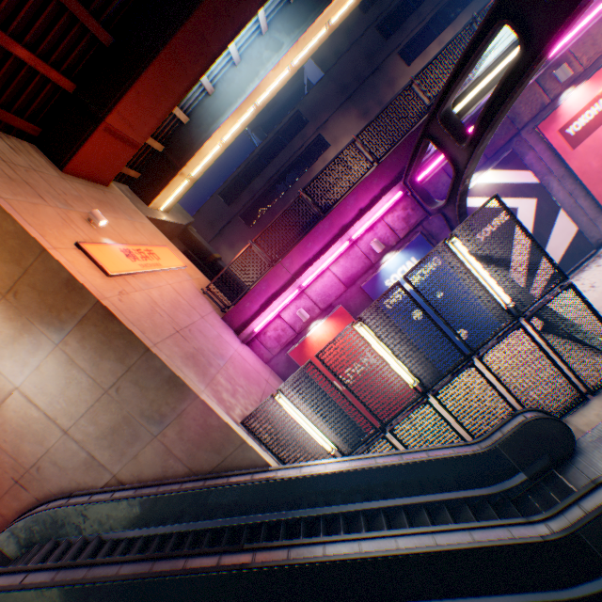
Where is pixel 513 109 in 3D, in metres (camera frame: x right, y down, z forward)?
(6.60, -5.96, 9.37)

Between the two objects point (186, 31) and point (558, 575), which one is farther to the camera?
point (186, 31)

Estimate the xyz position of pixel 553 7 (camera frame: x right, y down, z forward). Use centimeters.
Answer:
(253, -293, 301)

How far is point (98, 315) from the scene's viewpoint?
259 inches

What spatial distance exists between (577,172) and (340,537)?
1217 centimetres

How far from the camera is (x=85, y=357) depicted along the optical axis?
22.2 ft

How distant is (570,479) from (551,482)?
325 mm

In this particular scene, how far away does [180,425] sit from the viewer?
22.7 ft

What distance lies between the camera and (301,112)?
94.3 ft

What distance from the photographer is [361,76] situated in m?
28.0

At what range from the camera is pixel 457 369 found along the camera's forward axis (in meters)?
6.75

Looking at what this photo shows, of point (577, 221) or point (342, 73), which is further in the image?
point (342, 73)

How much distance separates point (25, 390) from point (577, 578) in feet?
35.5

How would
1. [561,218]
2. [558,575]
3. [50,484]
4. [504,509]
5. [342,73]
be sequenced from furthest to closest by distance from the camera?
[342,73] > [561,218] > [50,484] > [504,509] > [558,575]

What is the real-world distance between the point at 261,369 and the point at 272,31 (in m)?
14.8

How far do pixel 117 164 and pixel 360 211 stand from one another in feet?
29.6

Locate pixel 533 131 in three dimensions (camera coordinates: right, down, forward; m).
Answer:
(7.32, -5.34, 9.46)

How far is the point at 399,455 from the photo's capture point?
655 cm

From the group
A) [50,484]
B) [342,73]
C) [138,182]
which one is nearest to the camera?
[50,484]

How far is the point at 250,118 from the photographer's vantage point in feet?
51.5

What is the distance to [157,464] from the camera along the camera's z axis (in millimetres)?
7109

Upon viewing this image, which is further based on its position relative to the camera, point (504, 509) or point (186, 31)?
point (186, 31)

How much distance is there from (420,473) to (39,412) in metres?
8.70
